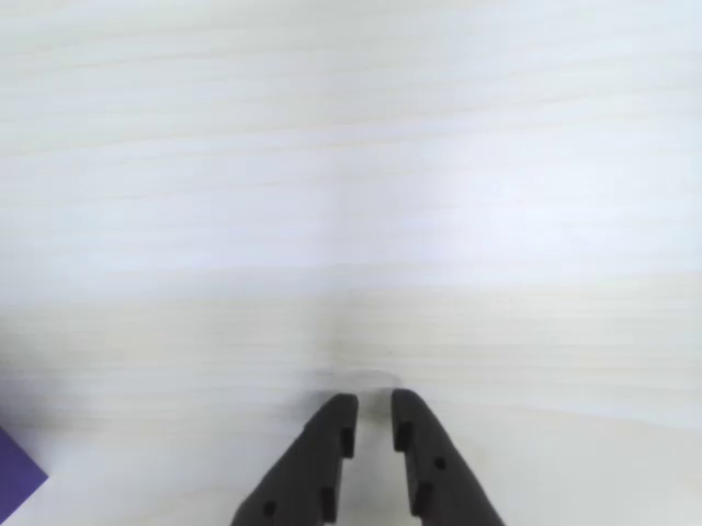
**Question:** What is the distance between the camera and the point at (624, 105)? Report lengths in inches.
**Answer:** It's roughly 4.4 in from the lens.

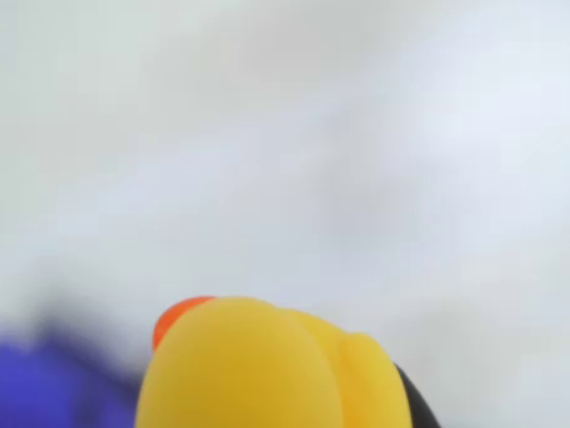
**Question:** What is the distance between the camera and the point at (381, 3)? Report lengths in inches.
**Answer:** It's roughly 8.6 in from the lens.

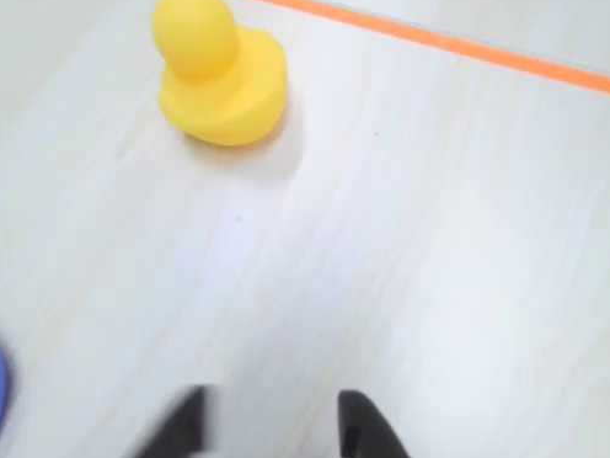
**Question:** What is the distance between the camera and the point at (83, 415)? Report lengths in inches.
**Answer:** It's roughly 5.6 in from the lens.

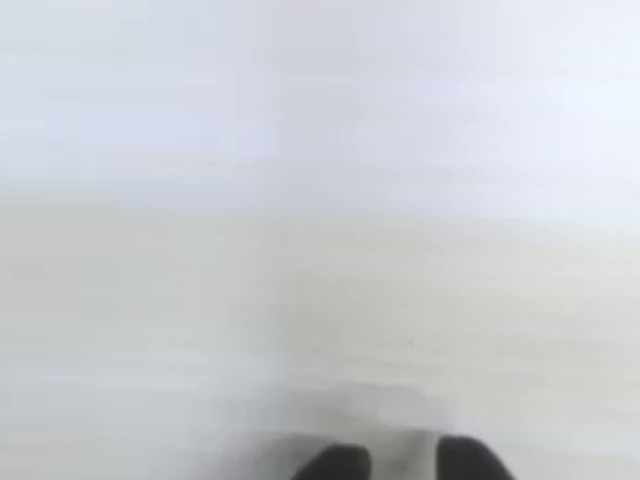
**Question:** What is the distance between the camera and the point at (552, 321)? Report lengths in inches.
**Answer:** It's roughly 5.0 in from the lens.

